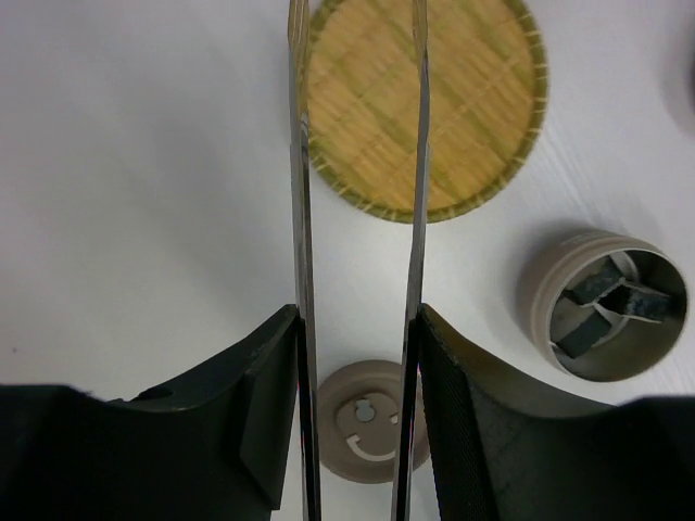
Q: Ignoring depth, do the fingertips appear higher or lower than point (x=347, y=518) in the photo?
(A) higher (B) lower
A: A
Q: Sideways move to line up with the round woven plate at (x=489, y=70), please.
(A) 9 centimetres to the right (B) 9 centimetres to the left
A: A
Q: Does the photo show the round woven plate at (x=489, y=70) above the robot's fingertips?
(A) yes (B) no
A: A
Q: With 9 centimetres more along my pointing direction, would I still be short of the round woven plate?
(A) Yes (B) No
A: A
